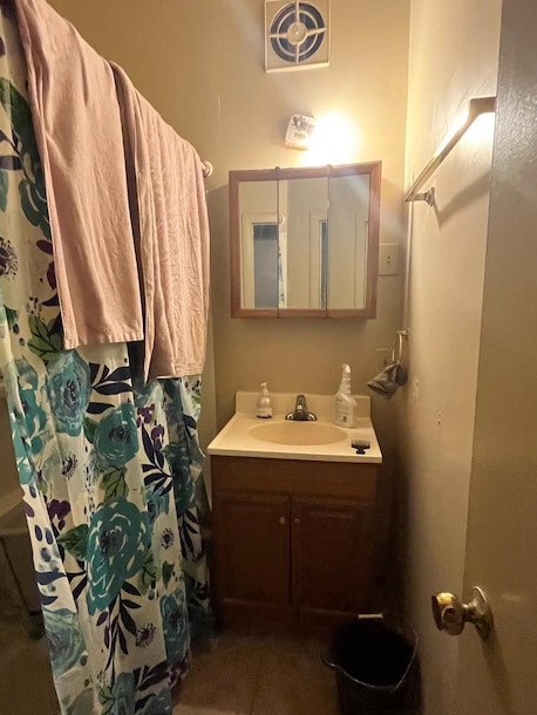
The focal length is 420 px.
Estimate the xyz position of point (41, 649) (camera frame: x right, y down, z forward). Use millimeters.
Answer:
(-689, 890, 1272)

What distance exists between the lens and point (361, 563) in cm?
156

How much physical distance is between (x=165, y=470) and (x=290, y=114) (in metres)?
1.50

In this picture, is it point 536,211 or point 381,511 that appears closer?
point 536,211

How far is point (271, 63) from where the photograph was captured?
1.74 metres

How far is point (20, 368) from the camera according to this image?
0.87 m

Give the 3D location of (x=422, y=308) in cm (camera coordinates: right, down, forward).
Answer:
(52, -16, 141)

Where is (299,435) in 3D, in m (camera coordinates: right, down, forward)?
(0.14, 0.34, 1.84)

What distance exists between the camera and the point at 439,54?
1206mm

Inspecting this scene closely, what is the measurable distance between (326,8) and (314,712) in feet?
8.47

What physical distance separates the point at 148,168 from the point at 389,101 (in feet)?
3.55

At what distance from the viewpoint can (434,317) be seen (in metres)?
1.23

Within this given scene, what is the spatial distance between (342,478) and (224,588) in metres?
0.67

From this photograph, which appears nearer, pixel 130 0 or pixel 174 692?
pixel 174 692

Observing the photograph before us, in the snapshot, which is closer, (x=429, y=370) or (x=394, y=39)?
(x=429, y=370)

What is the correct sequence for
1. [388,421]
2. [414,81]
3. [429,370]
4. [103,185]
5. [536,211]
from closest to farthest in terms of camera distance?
[536,211] < [103,185] < [429,370] < [414,81] < [388,421]

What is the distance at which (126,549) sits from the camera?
3.95ft

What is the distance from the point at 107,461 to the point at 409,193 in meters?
1.27

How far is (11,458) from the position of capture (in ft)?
4.02

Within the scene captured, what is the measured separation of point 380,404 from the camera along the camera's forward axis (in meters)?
1.88

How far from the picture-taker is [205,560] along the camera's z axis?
5.61 ft

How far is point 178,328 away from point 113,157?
0.55 m

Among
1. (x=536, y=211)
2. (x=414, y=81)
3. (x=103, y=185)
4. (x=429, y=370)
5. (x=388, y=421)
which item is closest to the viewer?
(x=536, y=211)
